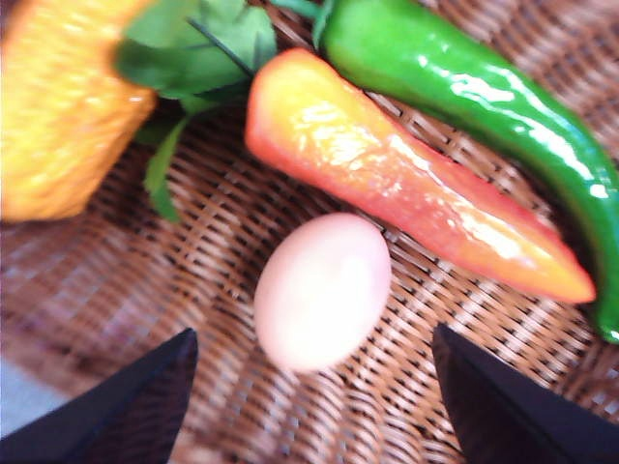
point (138, 171) → the leaves @ (198, 48) length	6 centimetres
distance camera to the leaves @ (198, 48)	14 centimetres
distance from camera to the pepper @ (485, 106)	14 centimetres
the egg @ (322, 293) distance from lens	14 centimetres
point (94, 221) observed depth	18 centimetres
more distant of point (234, 383) / the carrot @ (406, 188)	Point (234, 383)
camera-to-point (5, 390) distance	20 centimetres
